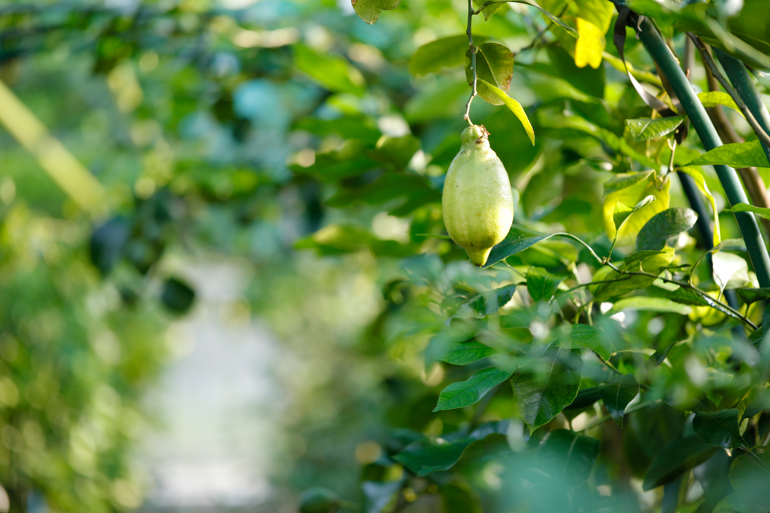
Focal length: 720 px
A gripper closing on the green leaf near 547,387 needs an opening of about 4.5 centimetres.
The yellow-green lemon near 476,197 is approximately 5.1 centimetres in width.
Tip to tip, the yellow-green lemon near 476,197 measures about 10.2 centimetres.
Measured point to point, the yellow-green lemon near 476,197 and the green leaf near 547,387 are 16.3 centimetres apart.
